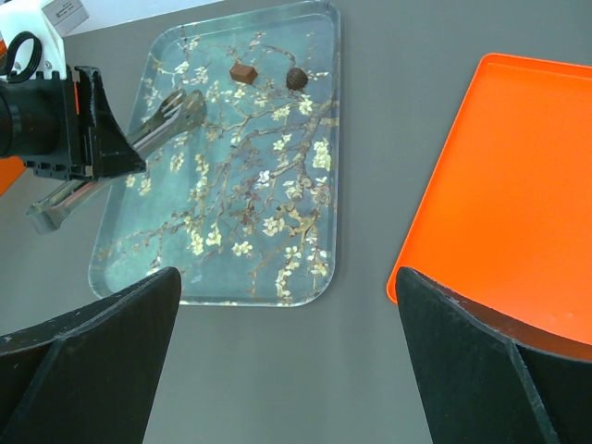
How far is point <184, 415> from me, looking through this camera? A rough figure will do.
I'd estimate 37 centimeters.

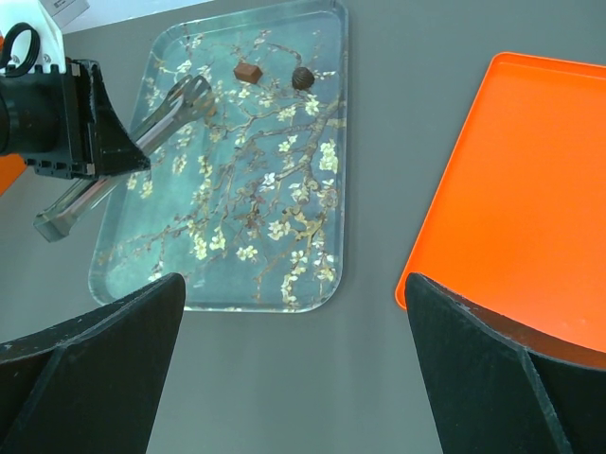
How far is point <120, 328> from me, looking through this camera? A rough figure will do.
I'd estimate 10 centimeters.

